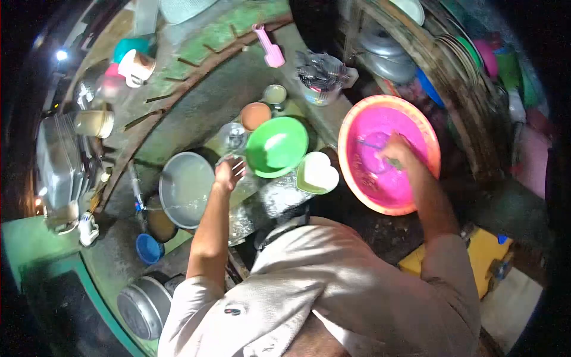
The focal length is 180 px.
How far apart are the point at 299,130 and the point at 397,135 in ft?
1.550

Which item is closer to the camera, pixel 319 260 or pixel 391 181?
pixel 319 260

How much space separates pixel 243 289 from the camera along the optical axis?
23.6 centimetres

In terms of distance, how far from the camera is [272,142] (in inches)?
33.31

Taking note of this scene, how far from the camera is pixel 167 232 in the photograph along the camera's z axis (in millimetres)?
1001

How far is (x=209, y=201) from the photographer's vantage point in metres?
0.489

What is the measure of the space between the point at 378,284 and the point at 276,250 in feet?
0.682

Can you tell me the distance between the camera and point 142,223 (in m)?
1.040

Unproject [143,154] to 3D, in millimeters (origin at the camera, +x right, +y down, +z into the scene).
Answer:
(-638, -159, 663)

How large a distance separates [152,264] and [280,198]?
955 millimetres

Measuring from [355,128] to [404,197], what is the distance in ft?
0.933

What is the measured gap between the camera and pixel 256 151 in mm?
840

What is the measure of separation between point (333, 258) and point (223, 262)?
25.9 centimetres

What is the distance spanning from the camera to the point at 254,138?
0.837 m

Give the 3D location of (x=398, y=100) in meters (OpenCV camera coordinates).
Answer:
(0.329, -0.247, 0.390)

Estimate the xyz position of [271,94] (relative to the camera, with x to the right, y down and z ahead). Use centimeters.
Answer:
(-4.4, -43.5, 76.5)

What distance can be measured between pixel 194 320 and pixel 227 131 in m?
0.893

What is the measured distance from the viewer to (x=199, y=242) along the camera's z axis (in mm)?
385

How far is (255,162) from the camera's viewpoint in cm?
84.1
